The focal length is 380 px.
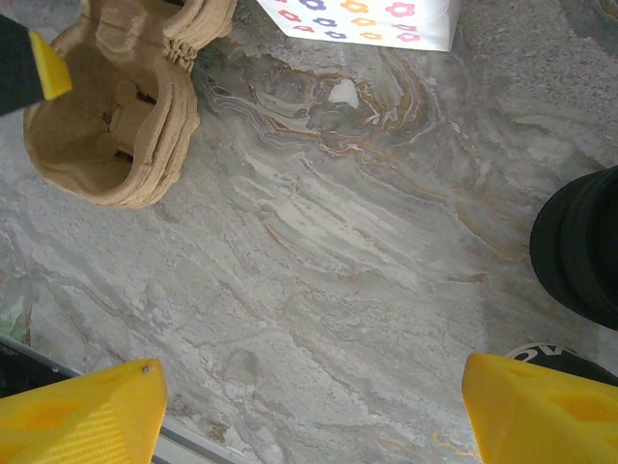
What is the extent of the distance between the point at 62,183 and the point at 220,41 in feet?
0.49

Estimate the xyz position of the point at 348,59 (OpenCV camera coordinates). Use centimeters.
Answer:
(2.6, -11.8, 25.7)

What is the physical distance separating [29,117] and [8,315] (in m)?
0.23

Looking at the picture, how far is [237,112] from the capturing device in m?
0.28

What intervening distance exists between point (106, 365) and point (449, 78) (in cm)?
36.2

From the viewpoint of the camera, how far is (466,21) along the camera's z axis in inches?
9.23

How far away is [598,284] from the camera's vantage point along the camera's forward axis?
17.4 centimetres

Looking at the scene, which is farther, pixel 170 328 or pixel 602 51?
pixel 170 328

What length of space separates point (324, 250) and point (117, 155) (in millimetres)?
169

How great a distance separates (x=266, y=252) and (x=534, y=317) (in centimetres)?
18.6

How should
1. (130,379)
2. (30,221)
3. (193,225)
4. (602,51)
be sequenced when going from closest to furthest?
1. (130,379)
2. (602,51)
3. (193,225)
4. (30,221)

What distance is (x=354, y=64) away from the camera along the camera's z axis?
0.839ft

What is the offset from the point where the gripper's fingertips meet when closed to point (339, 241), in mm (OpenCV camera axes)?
(20, -29, 175)

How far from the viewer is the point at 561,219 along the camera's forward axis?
199 mm

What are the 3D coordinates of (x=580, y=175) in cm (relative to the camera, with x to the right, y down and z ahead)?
(16.2, -3.4, 22.4)

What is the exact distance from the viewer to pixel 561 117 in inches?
8.84

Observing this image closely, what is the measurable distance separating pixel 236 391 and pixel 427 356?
0.15 meters

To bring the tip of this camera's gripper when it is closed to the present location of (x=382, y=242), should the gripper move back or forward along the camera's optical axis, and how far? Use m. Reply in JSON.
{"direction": "forward", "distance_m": 0.167}

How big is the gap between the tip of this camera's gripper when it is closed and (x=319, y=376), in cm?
20.1

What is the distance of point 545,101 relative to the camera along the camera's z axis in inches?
8.90

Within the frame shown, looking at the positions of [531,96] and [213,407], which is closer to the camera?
[531,96]

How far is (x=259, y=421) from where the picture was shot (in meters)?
0.30

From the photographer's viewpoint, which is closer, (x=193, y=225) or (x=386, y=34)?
(x=386, y=34)

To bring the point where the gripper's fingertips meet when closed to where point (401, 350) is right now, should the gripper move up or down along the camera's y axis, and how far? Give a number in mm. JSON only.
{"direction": "down", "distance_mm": 47}

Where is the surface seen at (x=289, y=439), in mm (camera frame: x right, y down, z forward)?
(-16, 161, 292)

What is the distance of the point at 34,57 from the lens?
0.20m

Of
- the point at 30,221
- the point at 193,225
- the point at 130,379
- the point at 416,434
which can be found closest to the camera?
the point at 130,379
